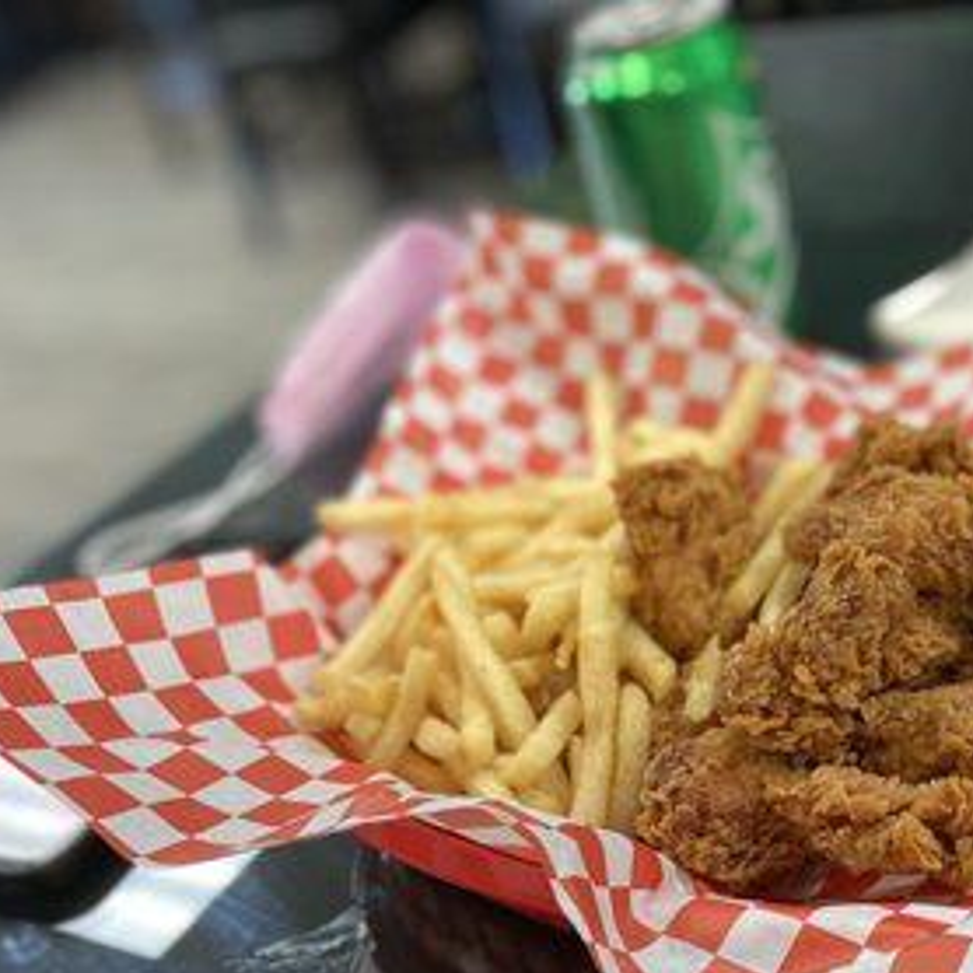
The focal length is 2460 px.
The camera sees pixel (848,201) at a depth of 93 centimeters.
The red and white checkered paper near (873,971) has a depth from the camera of 53 centimeters.
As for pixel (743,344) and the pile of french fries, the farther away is pixel (743,344).
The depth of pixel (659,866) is 56 centimeters.
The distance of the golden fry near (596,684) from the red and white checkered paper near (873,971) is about 12 centimeters.
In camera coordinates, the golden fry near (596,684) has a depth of 60 centimeters.
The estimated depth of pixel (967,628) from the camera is 59 centimeters.
